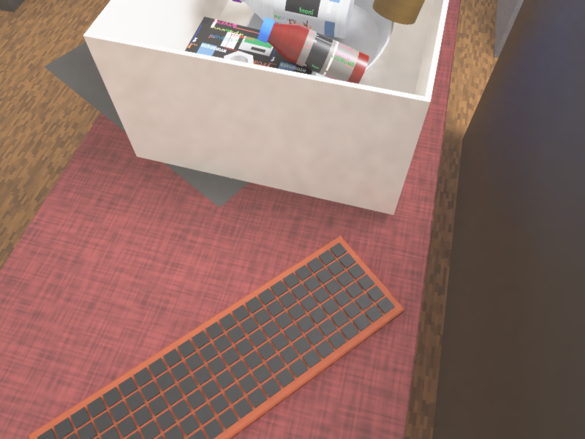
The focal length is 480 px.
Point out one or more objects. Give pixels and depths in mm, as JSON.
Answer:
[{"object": "bottle", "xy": [314, 51], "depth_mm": 627}, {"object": "keyboard", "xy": [240, 356], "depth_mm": 568}]

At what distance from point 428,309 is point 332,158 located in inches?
30.88

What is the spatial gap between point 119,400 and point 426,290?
3.078ft

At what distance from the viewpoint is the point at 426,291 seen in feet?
4.248

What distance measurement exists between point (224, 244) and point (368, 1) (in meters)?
0.446

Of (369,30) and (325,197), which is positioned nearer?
(325,197)

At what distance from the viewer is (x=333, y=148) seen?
0.601 m

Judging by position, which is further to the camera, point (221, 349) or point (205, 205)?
point (205, 205)

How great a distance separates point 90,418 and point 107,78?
406 millimetres

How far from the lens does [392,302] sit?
1.975ft

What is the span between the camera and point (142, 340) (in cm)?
59.3

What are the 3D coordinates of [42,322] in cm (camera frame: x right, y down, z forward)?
(-31.4, 12.9, 60.6)

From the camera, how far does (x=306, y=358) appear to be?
1.848 ft

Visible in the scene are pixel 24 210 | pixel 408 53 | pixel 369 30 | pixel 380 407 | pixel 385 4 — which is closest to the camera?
pixel 380 407

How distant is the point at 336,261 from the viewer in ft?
2.063

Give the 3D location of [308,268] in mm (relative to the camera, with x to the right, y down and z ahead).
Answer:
(20, 63, 628)

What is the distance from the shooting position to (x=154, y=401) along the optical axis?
53.9 cm

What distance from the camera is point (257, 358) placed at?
56.3cm
